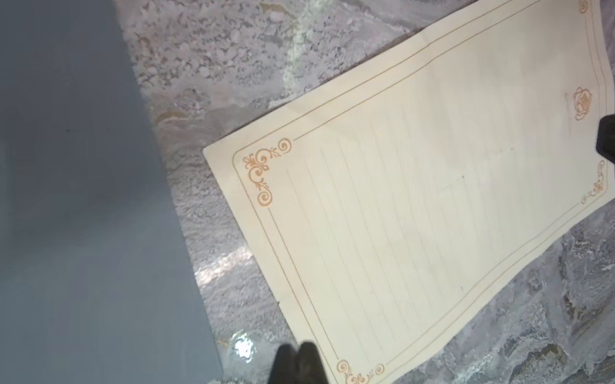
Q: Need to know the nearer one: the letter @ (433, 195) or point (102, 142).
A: point (102, 142)
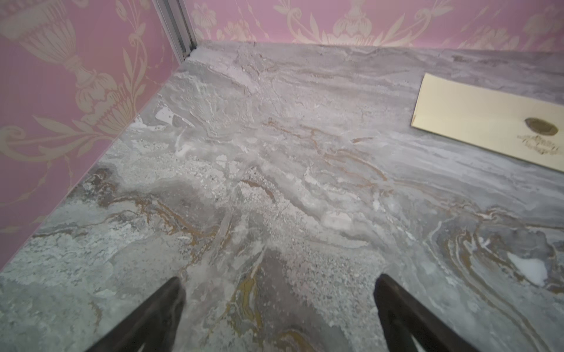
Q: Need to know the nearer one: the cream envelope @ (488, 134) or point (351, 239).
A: point (351, 239)
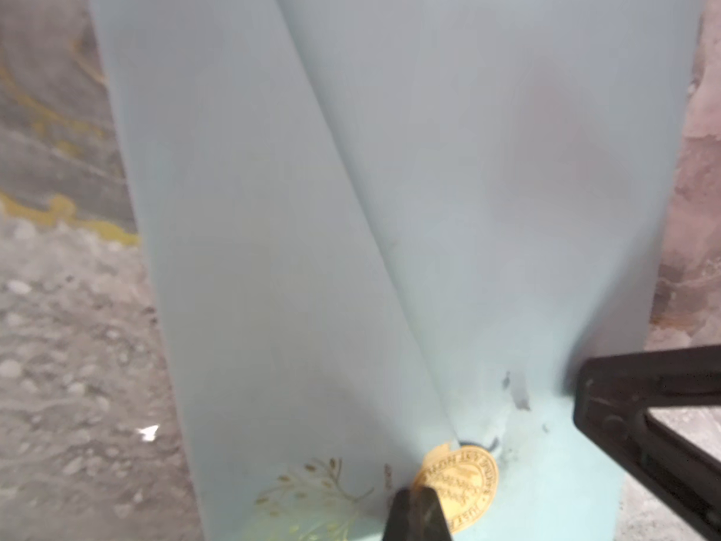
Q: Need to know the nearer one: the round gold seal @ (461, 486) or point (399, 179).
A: point (399, 179)
